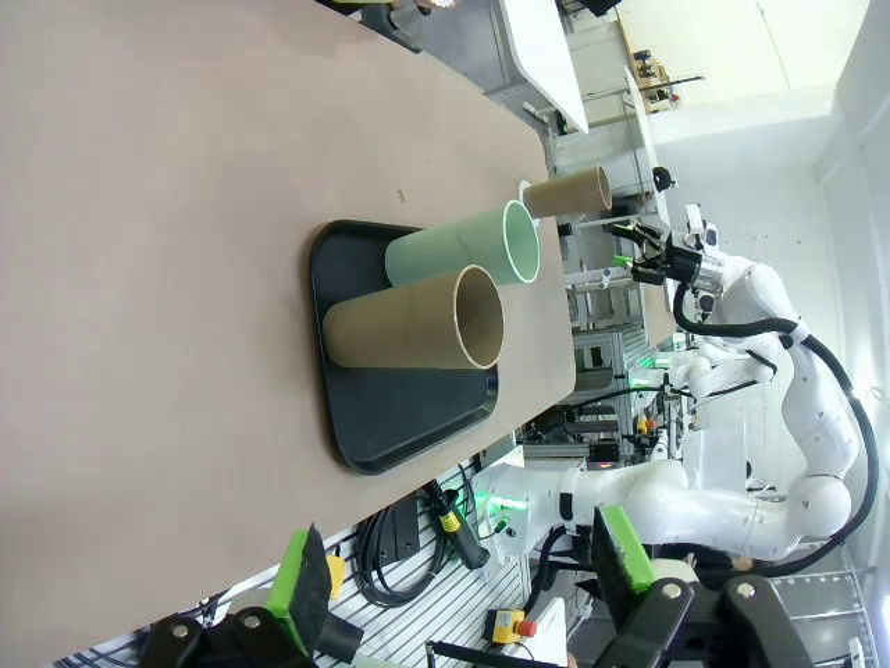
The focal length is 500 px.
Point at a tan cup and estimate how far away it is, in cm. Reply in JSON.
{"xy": [440, 320], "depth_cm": 38.7}
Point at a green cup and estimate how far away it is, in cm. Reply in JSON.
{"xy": [495, 240], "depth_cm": 47.7}
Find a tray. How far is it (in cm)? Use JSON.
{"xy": [387, 414], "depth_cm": 54.8}
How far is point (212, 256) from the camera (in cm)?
38.2
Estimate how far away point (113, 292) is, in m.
0.306
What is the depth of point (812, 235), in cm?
404.1
